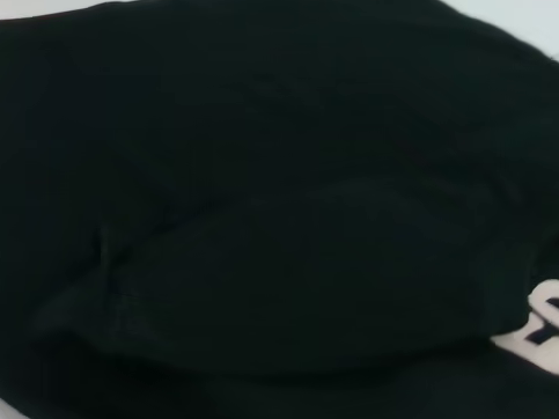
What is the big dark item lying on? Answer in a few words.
A white surface

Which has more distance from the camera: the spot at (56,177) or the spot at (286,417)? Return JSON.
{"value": "spot at (56,177)"}

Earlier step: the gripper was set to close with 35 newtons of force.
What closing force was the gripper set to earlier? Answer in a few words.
35 newtons

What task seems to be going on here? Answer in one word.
Folding

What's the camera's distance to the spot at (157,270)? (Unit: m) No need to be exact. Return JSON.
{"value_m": 0.30}

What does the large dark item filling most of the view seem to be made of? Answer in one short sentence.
It seems to be made of soft fabric.

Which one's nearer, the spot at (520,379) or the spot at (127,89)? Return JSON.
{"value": "spot at (520,379)"}

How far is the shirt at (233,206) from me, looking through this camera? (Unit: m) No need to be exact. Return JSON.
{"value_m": 0.35}

